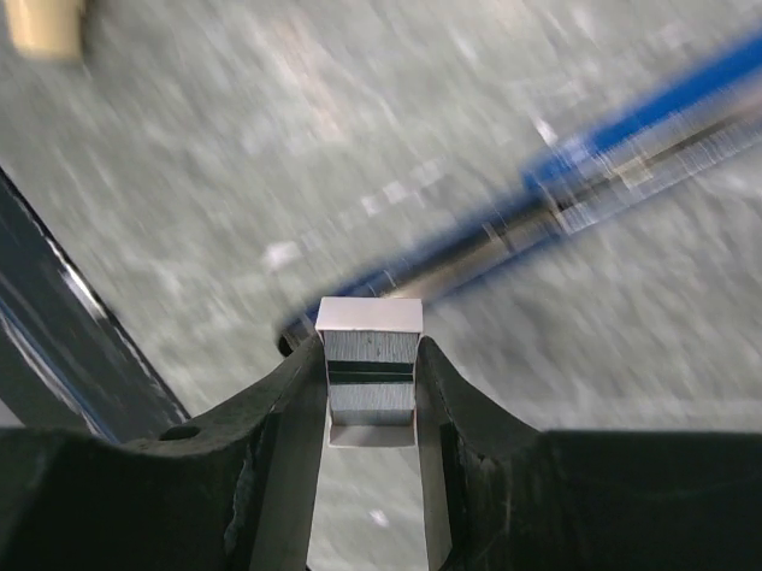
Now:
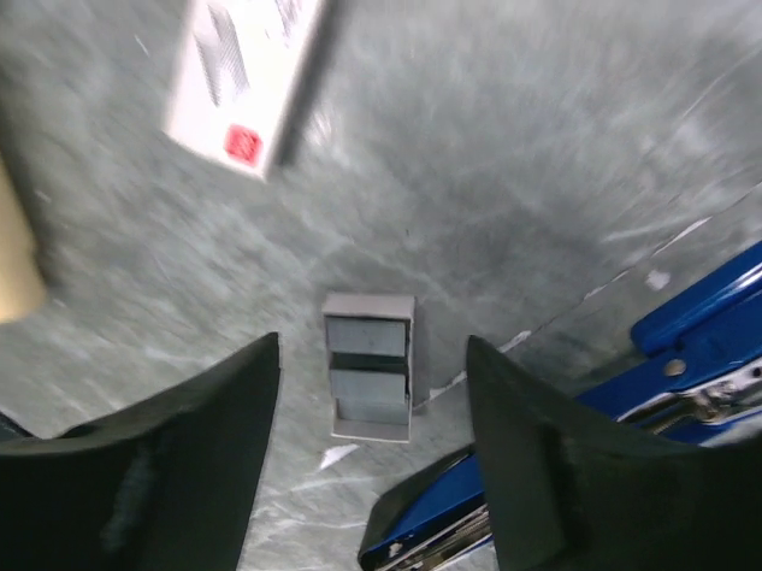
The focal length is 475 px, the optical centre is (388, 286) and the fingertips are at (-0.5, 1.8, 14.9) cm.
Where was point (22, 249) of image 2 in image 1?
[73, 5]
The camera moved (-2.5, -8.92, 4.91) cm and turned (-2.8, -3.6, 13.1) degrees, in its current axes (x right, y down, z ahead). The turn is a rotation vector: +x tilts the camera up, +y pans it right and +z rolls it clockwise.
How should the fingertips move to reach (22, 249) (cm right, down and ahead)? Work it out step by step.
In image 1: (73, 5)
Lens distortion: small
With the camera's turn undone = (73, 5) rotated by (2.8, 3.6, -13.1) degrees = (51, 61)
Shift in y = 61 − 249 = -188 px
Pixels from centre = 61 − 286 = -225 px
Depth = (focal length × move down − pixels from centre × move ahead) / shift = (475 × (-8.92) − (-225) × 4.91) / (-188) = (-4237 − (-1104.75)) / (-188) = -3132.25 / (-188) = 16.7 cm
Right of the camera = (x − centre x) × depth / focal length = (22 − 388) × 16.7 / 475 = -12.9 cm
Down from the camera = (y − centre y) × depth / focal length = (249 − 286) × 16.7 / 475 = -1.3 cm
Offset = (right, down, depth) − fingertips = (-12.9, -1.3, 16.7) − (-0.5, 1.8, 14.9) = (-12.4, -3.1, 1.8) cm
Would closing now pinch that exact spot? no
